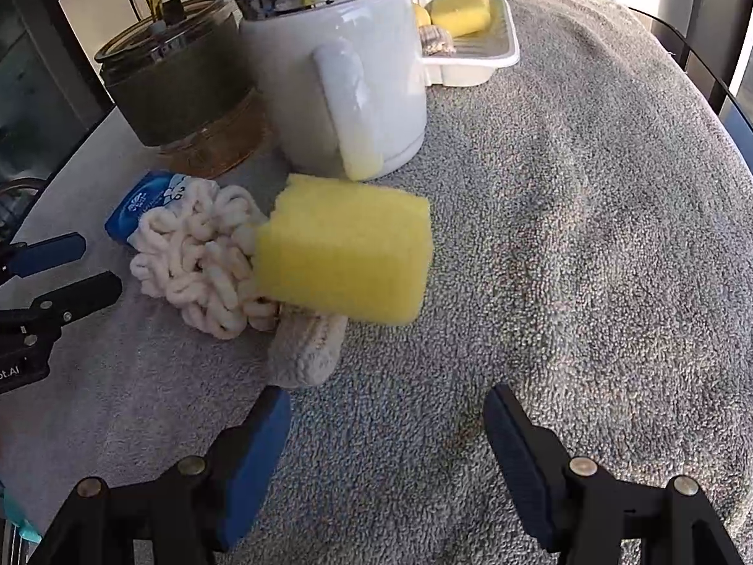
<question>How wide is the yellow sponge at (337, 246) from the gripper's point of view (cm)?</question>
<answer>5.2 centimeters</answer>
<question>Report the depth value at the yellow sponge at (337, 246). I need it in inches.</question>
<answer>4.2 inches</answer>
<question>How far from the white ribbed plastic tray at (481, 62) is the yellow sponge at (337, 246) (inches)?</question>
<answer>6.8 inches</answer>
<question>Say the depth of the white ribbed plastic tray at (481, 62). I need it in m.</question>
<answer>0.196 meters</answer>
